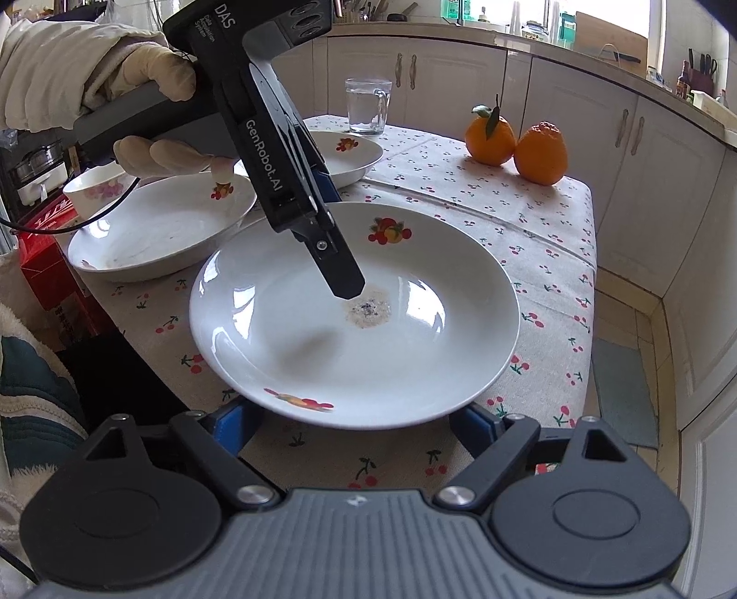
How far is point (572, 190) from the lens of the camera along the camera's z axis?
410 mm

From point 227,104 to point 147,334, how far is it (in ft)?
0.478

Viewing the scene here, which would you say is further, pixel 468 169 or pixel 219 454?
pixel 468 169

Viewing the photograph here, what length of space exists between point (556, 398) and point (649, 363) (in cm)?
111.5

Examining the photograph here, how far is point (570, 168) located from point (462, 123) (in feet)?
1.383

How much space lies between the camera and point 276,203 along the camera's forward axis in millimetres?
131

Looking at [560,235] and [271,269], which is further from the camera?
[560,235]

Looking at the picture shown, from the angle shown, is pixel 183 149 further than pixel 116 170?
No

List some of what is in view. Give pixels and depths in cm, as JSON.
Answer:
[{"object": "cherry-print tablecloth", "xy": [529, 240], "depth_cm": 29.1}]

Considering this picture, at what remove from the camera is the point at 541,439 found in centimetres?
7.8

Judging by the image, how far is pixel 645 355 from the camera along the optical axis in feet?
2.853

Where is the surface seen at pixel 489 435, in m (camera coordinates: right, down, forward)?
(0.042, 0.037, 0.097)

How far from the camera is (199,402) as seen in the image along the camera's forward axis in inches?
6.18

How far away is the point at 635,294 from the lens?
3.291 feet

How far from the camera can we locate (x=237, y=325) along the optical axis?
0.162 meters

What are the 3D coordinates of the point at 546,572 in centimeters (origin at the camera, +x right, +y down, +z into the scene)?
(2.8, 3.7, 3.4)

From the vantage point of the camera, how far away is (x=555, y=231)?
31.3 cm

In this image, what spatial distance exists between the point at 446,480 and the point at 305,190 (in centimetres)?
13.6
